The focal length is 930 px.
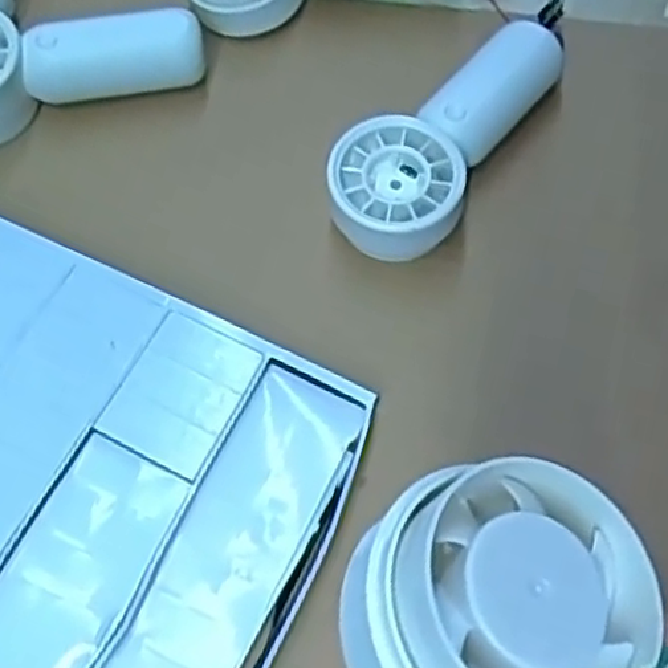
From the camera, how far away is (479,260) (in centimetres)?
33.0

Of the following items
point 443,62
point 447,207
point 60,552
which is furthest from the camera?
point 443,62

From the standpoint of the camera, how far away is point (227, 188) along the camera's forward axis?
0.357 m

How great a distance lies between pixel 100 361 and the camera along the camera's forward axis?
0.299m

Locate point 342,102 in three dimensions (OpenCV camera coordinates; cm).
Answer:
(0.4, -9.5, 37.6)

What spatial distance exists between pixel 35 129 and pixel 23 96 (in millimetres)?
16

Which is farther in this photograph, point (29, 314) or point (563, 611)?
point (29, 314)

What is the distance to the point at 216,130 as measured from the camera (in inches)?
14.36

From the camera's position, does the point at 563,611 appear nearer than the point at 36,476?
Yes

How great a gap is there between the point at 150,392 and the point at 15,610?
2.81 inches

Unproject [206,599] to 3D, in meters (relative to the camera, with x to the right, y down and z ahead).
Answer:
(-0.037, 0.077, 0.279)

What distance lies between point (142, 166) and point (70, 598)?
6.26 inches

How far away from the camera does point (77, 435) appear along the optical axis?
290mm

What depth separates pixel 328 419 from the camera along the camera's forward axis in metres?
0.300

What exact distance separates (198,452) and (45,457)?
0.149 feet

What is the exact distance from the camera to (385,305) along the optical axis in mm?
329

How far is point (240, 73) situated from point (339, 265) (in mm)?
96

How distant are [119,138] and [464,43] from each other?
0.146m

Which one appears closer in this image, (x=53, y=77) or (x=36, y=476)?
(x=36, y=476)

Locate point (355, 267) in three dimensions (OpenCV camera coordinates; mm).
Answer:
(8, -25, 338)

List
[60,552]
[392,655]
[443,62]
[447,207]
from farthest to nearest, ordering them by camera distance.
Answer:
[443,62]
[447,207]
[60,552]
[392,655]

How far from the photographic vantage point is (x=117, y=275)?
312mm

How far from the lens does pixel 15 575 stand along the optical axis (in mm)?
276
